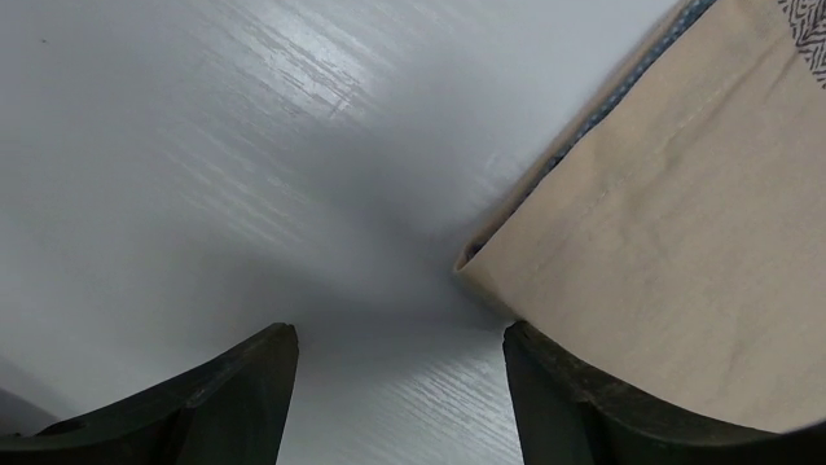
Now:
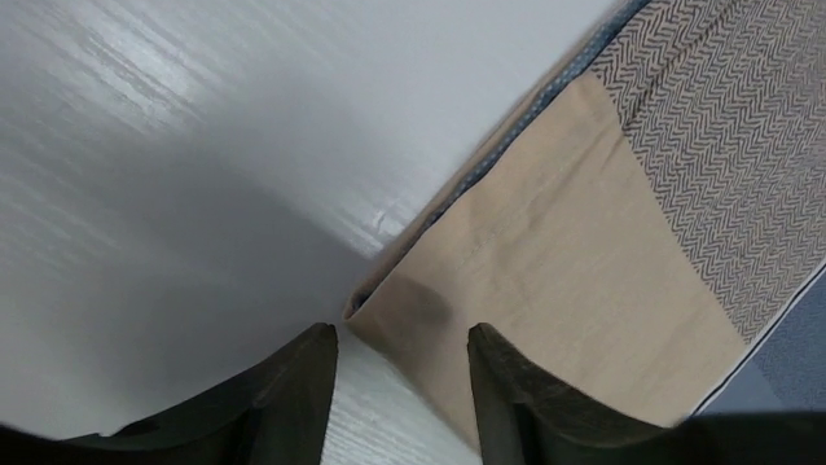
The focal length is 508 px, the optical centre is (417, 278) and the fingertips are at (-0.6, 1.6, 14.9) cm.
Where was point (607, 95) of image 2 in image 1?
[775, 2]
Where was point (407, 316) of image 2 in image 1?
[523, 270]
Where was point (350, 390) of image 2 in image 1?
[461, 341]
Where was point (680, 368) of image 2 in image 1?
out of view
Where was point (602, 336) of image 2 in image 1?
[766, 300]
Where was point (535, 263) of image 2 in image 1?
[674, 211]
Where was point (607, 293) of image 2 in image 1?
[773, 247]
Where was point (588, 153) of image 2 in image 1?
[746, 78]
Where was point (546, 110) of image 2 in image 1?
[690, 31]
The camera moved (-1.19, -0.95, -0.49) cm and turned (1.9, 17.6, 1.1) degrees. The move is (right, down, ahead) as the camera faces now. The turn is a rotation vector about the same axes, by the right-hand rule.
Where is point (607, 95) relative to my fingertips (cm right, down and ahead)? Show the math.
Same point in image 1: (775, 2)
Lens distortion: small
Without the rotation = (775, 2) rotated by (-1.9, -17.6, -1.1) degrees = (570, 56)
Shift in y = 56 - 95 = -39 px
Pixels from centre = 56 - 278 = -222 px
Depth = (focal length × move down - pixels from centre × move ahead) / shift = (508 × (-0.95) - (-222) × (-0.49)) / (-39) = (-482.6 - 108.78) / (-39) = -591.38 / (-39) = 15.2 cm
Right of the camera = (x - centre x) × depth / focal length = (607 - 417) × 15.2 / 508 = 5.7 cm
Down from the camera = (y - centre y) × depth / focal length = (95 - 278) × 15.2 / 508 = -5.5 cm
Offset = (right, down, depth) - fingertips = (5.7, -5.5, 15.2) - (-0.6, 1.6, 14.9) = (6.3, -7.1, 0.3) cm
Between the fingers? no
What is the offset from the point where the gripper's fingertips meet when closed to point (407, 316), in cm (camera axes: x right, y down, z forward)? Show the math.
Same point in image 1: (523, 270)
Lens distortion: small
Without the rotation = (523, 270) rotated by (-1.9, -17.6, -1.1) degrees = (365, 286)
Shift in x = 365 - 407 = -42 px
Pixels from centre = 365 - 417 = -52 px
Depth = (focal length × move right - pixels from centre × move ahead) / shift = (508 × (-1.19) - (-52) × (-0.49)) / (-42) = (-604.52 - 25.48) / (-42) = -630 / (-42) = 15.0 cm
Right of the camera = (x - centre x) × depth / focal length = (407 - 417) × 15.0 / 508 = -0.3 cm
Down from the camera = (y - centre y) × depth / focal length = (316 - 278) × 15.0 / 508 = 1.1 cm
Offset = (right, down, depth) - fingertips = (-0.3, 1.1, 15.0) - (-0.6, 1.6, 14.9) = (0.3, -0.5, 0.1) cm
Between the fingers? yes
